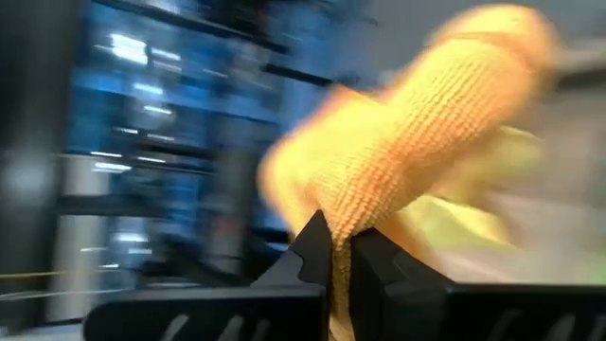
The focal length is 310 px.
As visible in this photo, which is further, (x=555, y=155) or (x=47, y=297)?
(x=47, y=297)

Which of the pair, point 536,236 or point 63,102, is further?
point 63,102

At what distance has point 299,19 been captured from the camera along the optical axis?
3054 millimetres

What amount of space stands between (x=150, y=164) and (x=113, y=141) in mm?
368

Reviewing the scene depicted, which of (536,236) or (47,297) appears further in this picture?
(47,297)

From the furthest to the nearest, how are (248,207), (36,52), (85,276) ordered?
(85,276)
(36,52)
(248,207)

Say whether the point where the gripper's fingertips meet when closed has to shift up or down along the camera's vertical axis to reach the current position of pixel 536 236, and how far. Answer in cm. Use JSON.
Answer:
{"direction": "down", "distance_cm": 4.3}

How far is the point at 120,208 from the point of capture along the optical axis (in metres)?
2.84

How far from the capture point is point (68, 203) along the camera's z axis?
2693 millimetres

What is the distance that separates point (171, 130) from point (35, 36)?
124.9 cm

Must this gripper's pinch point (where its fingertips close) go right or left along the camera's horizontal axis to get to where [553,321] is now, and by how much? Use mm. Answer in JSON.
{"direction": "right", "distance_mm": 18}

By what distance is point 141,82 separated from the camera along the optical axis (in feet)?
9.33

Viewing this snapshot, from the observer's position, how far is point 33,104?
2.53 m

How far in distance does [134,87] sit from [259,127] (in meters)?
1.21

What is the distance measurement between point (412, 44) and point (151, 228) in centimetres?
305.0

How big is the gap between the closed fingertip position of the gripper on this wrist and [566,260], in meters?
0.27

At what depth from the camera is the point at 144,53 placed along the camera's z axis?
9.236 feet

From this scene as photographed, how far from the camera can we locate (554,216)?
278mm

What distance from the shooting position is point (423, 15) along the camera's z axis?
1.606 ft

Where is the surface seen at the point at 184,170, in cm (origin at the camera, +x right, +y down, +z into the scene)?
(-122.9, -0.6, 299.7)

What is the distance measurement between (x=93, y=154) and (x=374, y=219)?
3291mm

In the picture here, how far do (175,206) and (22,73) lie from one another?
161.9 cm

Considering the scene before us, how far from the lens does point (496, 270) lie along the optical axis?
1.057ft

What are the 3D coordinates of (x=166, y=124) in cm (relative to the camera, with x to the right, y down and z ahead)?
(-137.7, -45.1, 293.2)

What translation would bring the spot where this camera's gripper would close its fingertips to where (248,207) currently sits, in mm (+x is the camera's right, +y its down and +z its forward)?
(-202, 96, 855)

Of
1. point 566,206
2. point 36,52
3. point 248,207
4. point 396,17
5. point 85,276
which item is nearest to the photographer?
point 566,206

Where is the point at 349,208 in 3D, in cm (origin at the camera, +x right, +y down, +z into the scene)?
(1.2, 1.1, 8.9)
